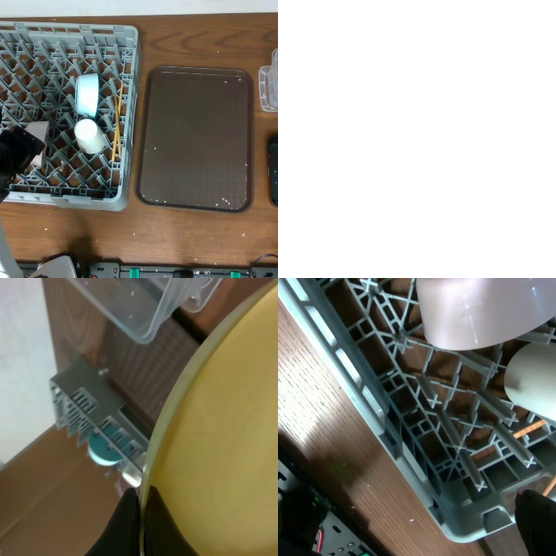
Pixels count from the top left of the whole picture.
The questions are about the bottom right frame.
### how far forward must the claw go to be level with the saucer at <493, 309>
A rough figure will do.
Projected onto the approach axis, the distance from the fingertips to the saucer at <493, 309> comes to 10 cm.

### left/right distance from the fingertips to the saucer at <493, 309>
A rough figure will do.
The lateral offset of the saucer at <493, 309> from the gripper fingertips is 6 cm to the right.

